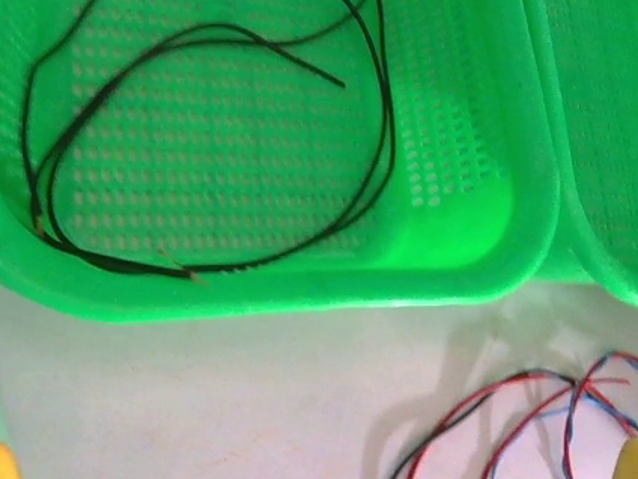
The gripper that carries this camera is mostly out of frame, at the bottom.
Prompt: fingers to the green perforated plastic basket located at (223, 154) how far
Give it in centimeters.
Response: 25.4 cm

